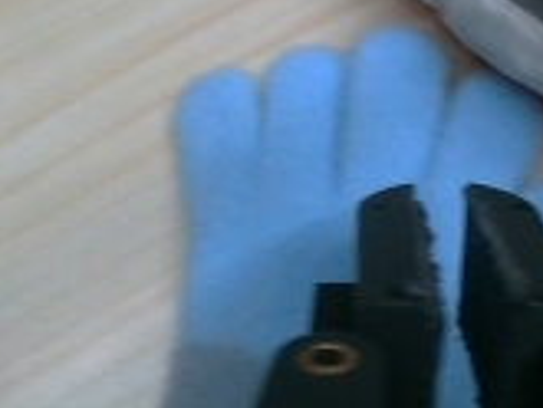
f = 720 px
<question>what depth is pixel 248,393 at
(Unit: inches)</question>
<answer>4.3</answer>
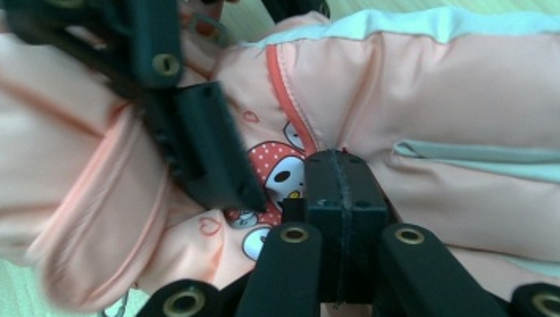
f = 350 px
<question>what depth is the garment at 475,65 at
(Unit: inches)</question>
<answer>3.8</answer>
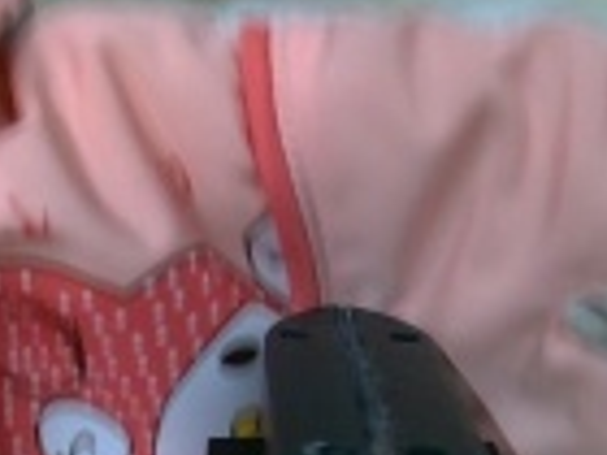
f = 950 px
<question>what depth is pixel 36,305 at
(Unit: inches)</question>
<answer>4.4</answer>
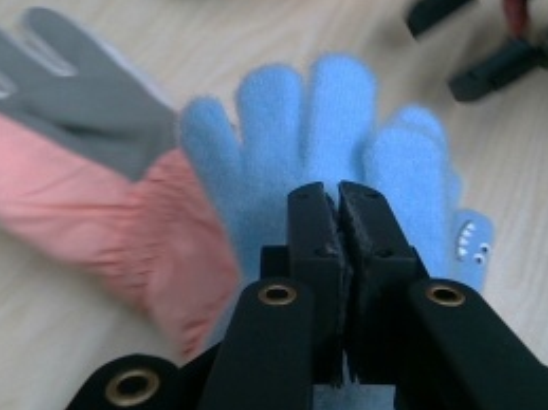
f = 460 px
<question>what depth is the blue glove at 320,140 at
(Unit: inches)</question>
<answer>4.9</answer>
